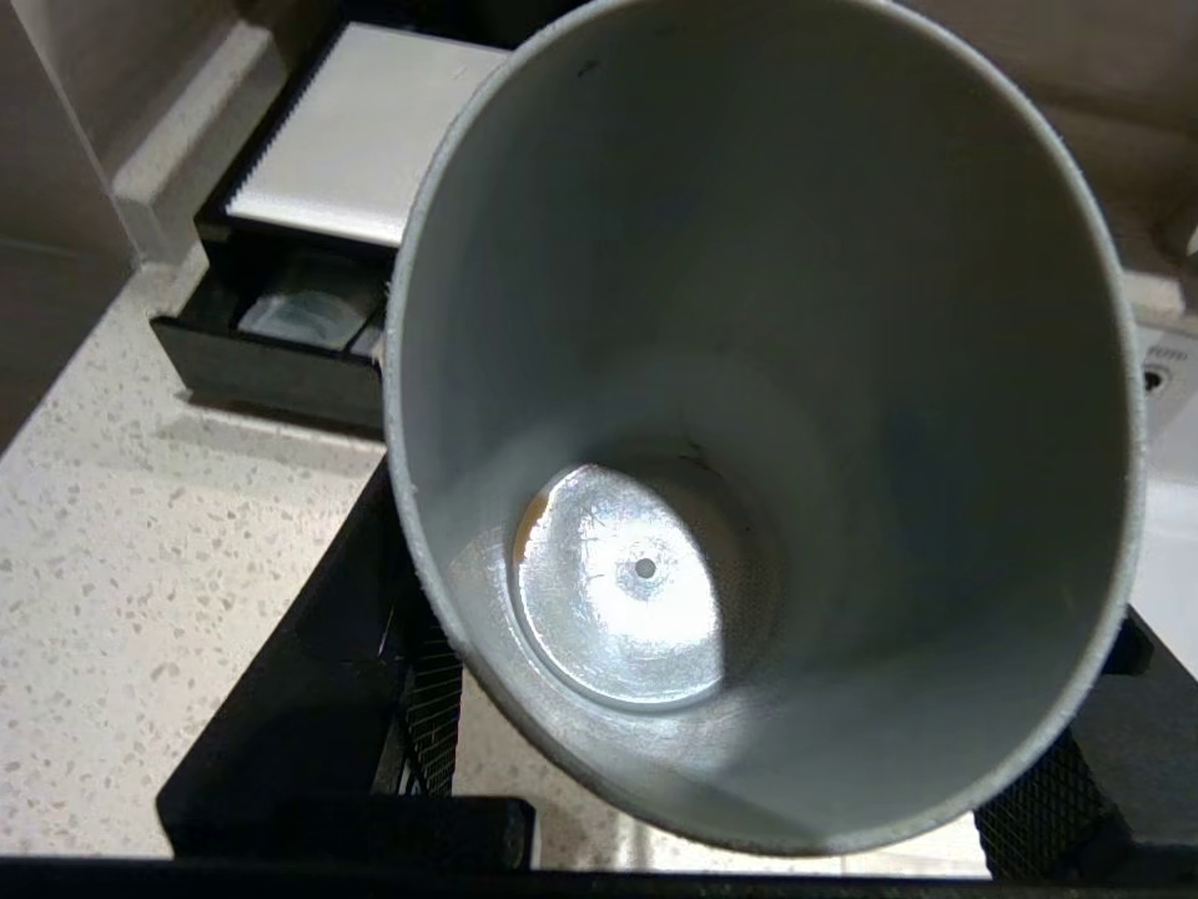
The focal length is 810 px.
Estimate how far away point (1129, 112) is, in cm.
48.0
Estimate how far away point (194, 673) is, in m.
0.284
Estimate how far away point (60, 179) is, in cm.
34.1
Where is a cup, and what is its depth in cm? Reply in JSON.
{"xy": [758, 426], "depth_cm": 12.1}
